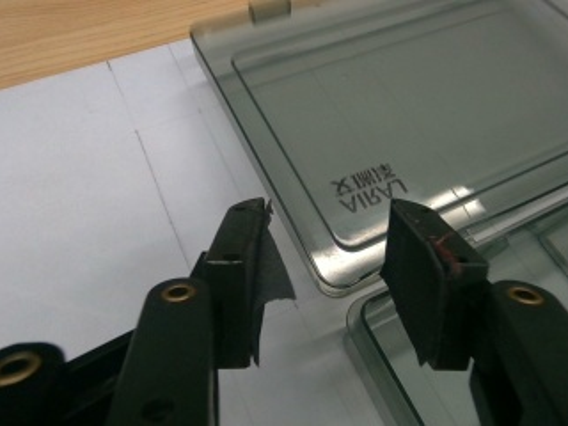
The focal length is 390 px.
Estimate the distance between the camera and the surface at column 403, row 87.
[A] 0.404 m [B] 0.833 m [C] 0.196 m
C
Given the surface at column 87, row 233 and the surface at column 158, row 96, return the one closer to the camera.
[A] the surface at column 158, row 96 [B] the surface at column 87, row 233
B
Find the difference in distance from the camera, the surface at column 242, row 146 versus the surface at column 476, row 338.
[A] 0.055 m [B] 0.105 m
B
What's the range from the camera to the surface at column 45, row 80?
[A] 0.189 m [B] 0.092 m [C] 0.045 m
A
